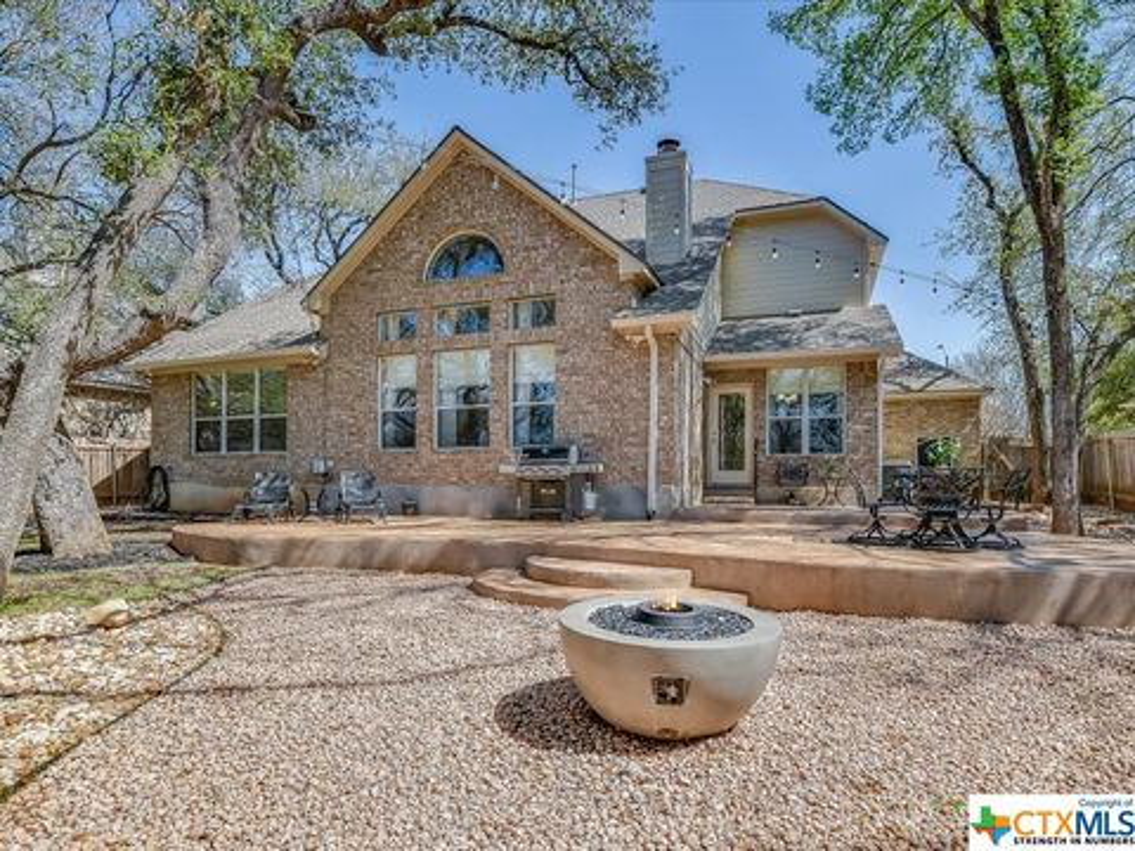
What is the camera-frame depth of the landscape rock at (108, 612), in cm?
593.4
